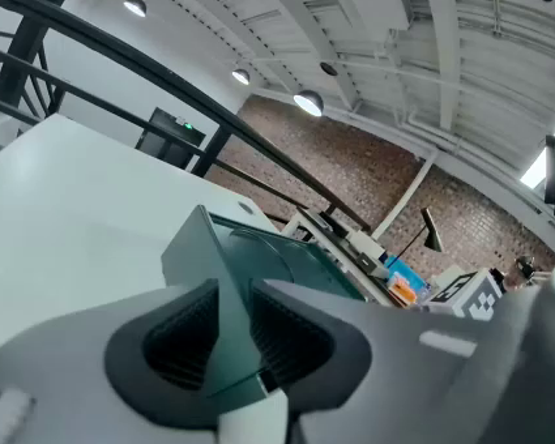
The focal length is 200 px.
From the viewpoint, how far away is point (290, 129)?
13.649ft

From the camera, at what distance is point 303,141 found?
3957 millimetres

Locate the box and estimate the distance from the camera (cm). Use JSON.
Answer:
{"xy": [272, 256], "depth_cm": 22.4}

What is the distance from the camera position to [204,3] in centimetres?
195.2

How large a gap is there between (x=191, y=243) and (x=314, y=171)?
12.513 feet

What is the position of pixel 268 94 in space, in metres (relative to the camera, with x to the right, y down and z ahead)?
(-0.124, -3.338, 4.540)

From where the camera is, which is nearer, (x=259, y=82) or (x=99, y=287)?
(x=99, y=287)

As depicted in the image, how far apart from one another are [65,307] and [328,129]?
4.27m

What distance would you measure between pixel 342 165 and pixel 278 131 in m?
1.76

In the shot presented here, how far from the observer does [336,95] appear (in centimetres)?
368.8

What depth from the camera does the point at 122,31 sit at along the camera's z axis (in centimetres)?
201.9

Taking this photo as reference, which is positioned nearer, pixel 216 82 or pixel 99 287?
pixel 99 287

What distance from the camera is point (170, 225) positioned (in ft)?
0.85

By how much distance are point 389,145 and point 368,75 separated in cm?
122.6

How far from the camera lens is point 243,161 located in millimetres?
4791

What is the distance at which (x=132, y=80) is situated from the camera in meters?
2.73

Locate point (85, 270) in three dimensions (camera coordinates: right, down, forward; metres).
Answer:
(-0.160, 0.052, 0.122)

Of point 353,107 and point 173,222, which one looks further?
point 353,107

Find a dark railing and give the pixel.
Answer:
[12,47]
